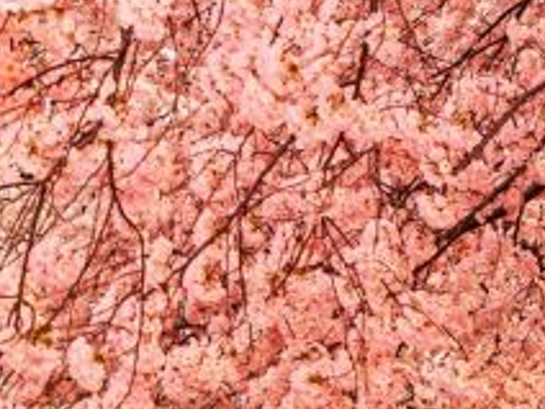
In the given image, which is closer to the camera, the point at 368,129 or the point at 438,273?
the point at 368,129

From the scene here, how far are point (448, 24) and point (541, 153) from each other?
2332 millimetres

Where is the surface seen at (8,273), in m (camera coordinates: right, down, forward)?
(-1.48, 0.39, 8.34)

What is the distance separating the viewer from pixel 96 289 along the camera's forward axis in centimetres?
758

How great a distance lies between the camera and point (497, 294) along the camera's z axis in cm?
1138

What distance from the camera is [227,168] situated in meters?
5.96

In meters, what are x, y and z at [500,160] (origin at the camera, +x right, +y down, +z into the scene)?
(1.18, -0.23, 7.51)

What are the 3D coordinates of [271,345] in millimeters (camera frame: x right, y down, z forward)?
(-7, 821, 8429)

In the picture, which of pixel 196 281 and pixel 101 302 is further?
pixel 101 302

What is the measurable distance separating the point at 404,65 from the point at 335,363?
85.0 inches

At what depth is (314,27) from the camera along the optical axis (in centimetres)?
498

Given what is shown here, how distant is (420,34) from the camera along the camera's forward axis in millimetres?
9080

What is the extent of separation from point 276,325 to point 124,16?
148 inches

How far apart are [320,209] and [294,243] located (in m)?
1.40

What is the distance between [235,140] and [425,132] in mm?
1044

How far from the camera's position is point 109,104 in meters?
4.44

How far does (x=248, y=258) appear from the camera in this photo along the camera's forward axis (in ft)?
22.5

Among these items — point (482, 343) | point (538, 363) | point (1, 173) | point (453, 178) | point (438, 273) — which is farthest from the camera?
point (538, 363)

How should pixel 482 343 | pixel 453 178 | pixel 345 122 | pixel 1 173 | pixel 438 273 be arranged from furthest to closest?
pixel 482 343
pixel 438 273
pixel 1 173
pixel 453 178
pixel 345 122

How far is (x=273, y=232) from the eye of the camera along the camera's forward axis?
7489 millimetres

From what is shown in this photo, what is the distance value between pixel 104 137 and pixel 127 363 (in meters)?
1.69

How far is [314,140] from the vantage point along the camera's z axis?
481 centimetres

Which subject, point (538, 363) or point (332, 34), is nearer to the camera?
point (332, 34)
